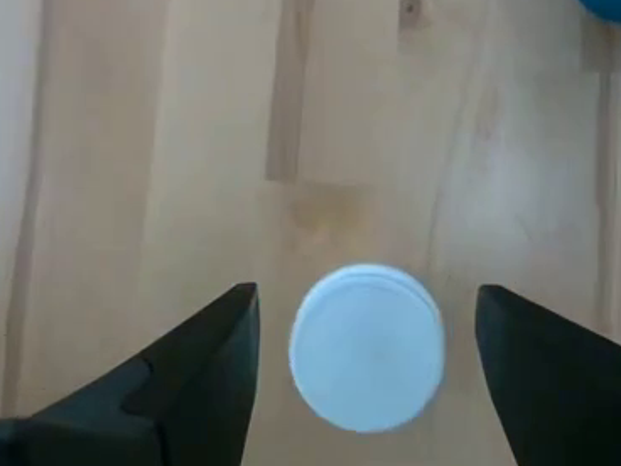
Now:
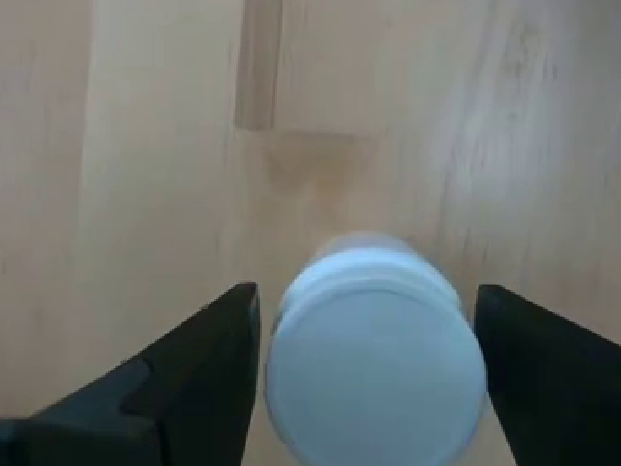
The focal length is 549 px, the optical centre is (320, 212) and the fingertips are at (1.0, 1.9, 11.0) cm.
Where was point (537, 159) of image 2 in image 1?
[506, 202]
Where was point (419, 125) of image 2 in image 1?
[410, 177]
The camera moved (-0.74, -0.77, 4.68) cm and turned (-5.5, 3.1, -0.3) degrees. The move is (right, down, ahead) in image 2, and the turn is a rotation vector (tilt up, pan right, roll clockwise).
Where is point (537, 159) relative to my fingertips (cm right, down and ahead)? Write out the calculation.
Match in image 1: (506, 202)
Lens distortion: small
Without the rotation = (506, 202) rotated by (5.5, -3.1, 0.3) degrees = (475, 151)
Parallax in x = 475 − 537 = -62 px
Pixels from centre = 475 − 320 = 155 px
Depth = (focal length × move right − pixels from centre × move ahead) ÷ parallax = (549 × (-0.74) − 155 × 4.68) ÷ (-62) = (-406.26 − 725.4) ÷ (-62) = -1131.66 ÷ (-62) = 18.3 cm
Right of the camera = (x − centre x) × depth ÷ focal length = (537 − 320) × 18.3 ÷ 549 = 7.2 cm
Down from the camera = (y − centre y) × depth ÷ focal length = (159 − 212) × 18.3 ÷ 549 = -1.8 cm
From the fingertips = (right, down, depth) − fingertips = (7.2, -1.8, 18.3) − (1.0, 1.9, 11.0) = (6.2, -3.7, 7.3) cm
Between the fingers? no
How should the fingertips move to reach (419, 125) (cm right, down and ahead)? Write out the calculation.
Match in image 1: (410, 177)
Lens distortion: small
Without the rotation = (410, 177) rotated by (5.5, -3.1, 0.3) degrees = (381, 124)
Parallax in x = 381 − 419 = -38 px
Pixels from centre = 381 − 320 = 61 px
Depth = (focal length × move right − pixels from centre × move ahead) ÷ parallax = (549 × (-0.74) − 61 × 4.68) ÷ (-38) = (-406.26 − 285.48) ÷ (-38) = -691.74 ÷ (-38) = 18.2 cm
Right of the camera = (x − centre x) × depth ÷ focal length = (419 − 320) × 18.2 ÷ 549 = 3.3 cm
Down from the camera = (y − centre y) × depth ÷ focal length = (125 − 212) × 18.2 ÷ 549 = -2.9 cm
From the fingertips = (right, down, depth) − fingertips = (3.3, -2.9, 18.2) − (1.0, 1.9, 11.0) = (2.3, -4.8, 7.2) cm
Between the fingers? no
